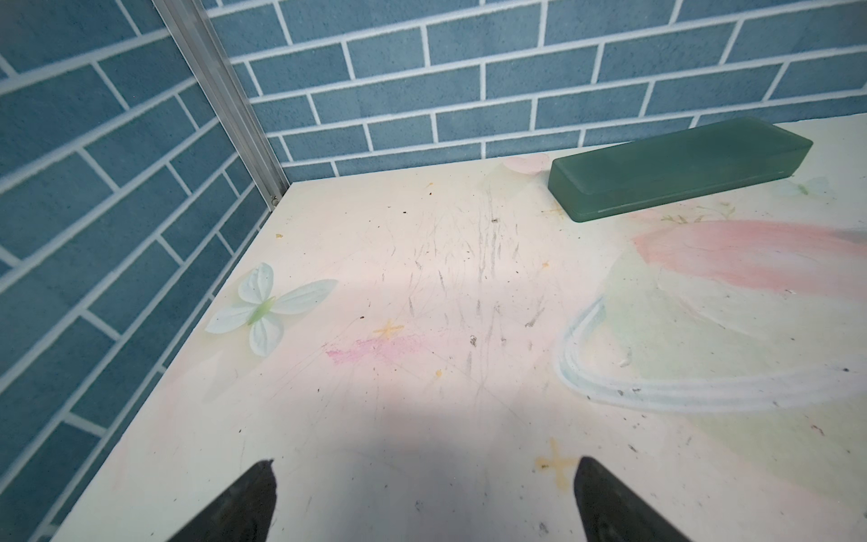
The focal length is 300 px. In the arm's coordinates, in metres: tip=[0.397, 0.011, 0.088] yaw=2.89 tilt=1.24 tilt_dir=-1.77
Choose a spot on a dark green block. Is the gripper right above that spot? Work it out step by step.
Dark green block: pixel (736, 153)
Spot straight below the gripper: (444, 521)
Offset right in the image ≈ 0.293 m
Offset up in the image ≈ 0.255 m
Image right, in the arm's axes = (cos(yaw), sin(yaw)) = (cos(2.89), sin(2.89)) = (-0.969, 0.249)
Image up, in the arm's axes = (-sin(yaw), cos(yaw)) = (-0.249, -0.969)
Move = offset right × image right + offset up × image up = 0.293 × (-0.969, 0.249) + 0.255 × (-0.249, -0.969) = (-0.347, -0.174) m
Target = tip + move = (0.397, 0.011) + (-0.347, -0.174) = (0.050, -0.163) m
Distance to move = √((-0.347)² + (-0.174)²) = 0.388 m
Lined up (within 0.02 m)? 0.388 ≥ 0.02, so no
